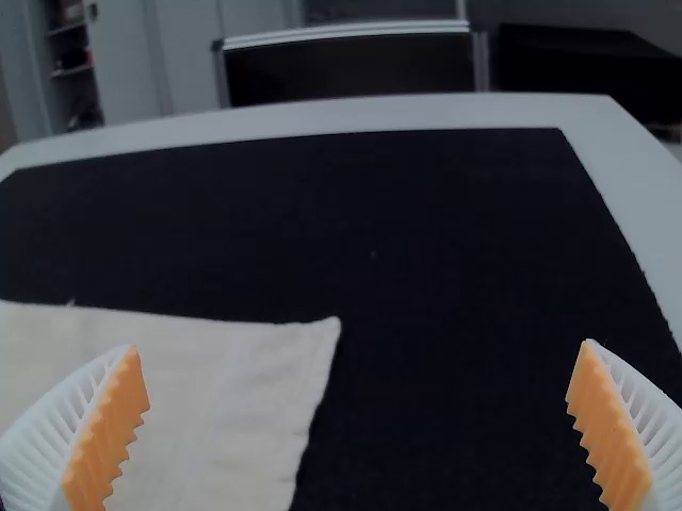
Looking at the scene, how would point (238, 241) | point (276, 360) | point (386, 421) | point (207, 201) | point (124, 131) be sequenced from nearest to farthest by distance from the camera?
point (386, 421), point (276, 360), point (238, 241), point (207, 201), point (124, 131)

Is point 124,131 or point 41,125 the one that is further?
point 41,125

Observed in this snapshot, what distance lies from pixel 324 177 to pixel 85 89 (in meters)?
3.951

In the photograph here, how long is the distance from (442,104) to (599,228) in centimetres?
51.4

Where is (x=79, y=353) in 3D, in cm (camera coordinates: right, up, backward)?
(-23.0, -7.5, -45.0)

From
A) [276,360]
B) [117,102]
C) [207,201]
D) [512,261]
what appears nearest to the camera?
[276,360]

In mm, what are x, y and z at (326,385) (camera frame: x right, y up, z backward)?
(-15, -81, -394)

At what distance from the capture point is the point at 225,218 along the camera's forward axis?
64.9 centimetres

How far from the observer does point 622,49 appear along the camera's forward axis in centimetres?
271.7

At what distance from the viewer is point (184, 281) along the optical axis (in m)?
0.538

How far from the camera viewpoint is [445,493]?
0.303 m

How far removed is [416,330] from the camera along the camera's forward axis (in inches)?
17.23

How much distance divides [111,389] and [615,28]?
13.398ft

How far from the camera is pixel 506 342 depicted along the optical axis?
0.413m

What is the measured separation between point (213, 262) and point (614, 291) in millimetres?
373

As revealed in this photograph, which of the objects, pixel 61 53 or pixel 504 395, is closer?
pixel 504 395

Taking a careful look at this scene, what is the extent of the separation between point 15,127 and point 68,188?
354.5 centimetres

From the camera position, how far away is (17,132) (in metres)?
3.538

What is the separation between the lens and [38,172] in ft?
3.078

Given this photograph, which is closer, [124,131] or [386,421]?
[386,421]

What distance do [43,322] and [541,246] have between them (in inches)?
19.02

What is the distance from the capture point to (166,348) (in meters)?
0.448

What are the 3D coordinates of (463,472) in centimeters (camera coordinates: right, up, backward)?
(6.6, -11.8, -31.5)
